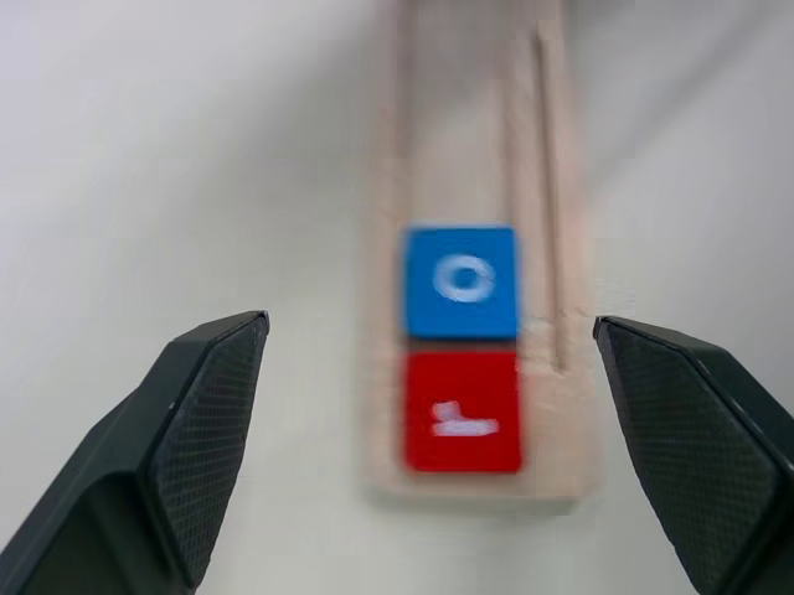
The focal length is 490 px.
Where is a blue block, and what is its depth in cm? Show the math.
Position in the image: (462, 282)
Edges: (405, 283), (517, 283)
Size in pixels = 517 − 405 = 112 px
Actual size ≈ 3.1 cm
Distance from the camera = focal length × actual size / size in pixels = 490 × 3.1 / 112 = 13.6 cm
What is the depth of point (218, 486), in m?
0.076
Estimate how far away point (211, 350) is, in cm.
7.4
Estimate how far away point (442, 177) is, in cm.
15.0
